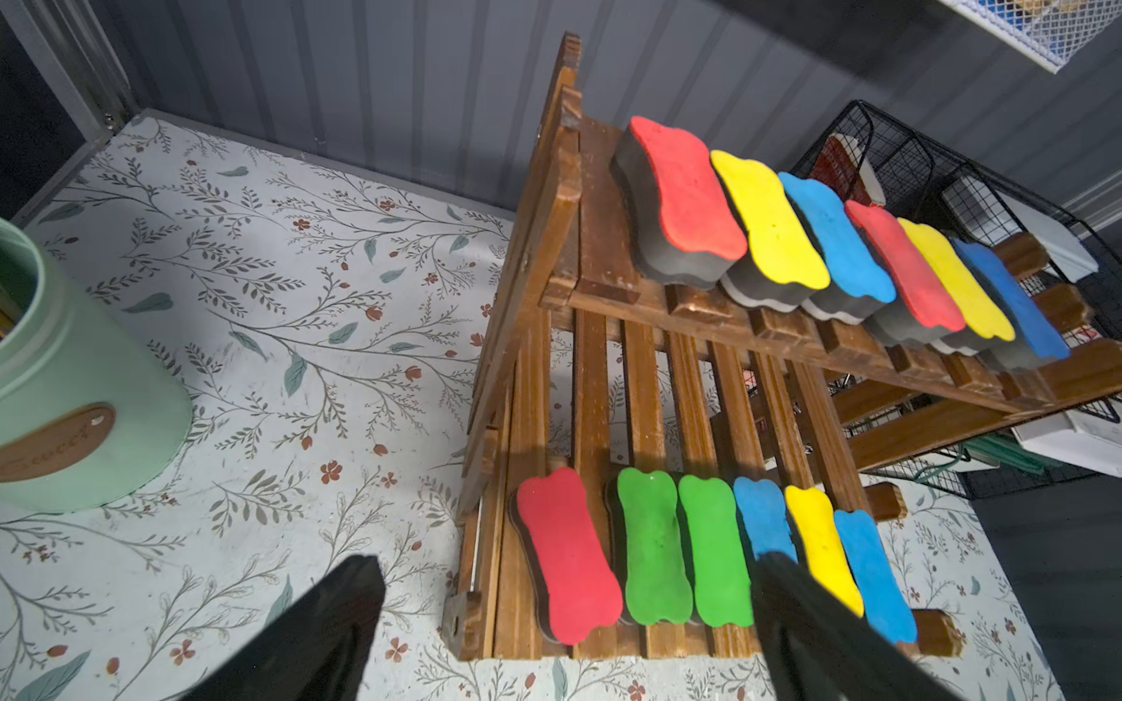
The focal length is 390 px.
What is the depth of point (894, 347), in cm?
18.0
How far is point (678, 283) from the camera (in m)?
0.150
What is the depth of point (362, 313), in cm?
39.6
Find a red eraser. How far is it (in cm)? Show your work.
Location: (586, 597)
Endpoints: (538, 564), (601, 547)
Apparent size = √((601 - 538)² + (564 - 547)²) = 65 px
Real size ≈ 3.1 cm
Distance = focal length × real size / apparent size = 390 × 3.1 / 65 = 18.6 cm
